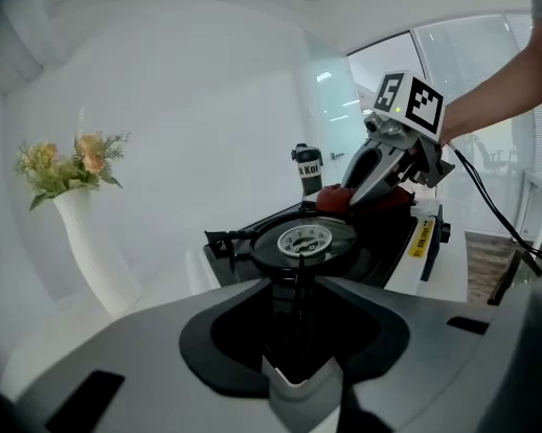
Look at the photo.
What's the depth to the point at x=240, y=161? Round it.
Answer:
39 in
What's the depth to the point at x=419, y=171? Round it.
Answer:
6 in
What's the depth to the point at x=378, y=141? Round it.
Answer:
7 in
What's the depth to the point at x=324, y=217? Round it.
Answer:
9 in
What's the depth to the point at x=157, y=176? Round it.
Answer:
30 in
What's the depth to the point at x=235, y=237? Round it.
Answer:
9 in
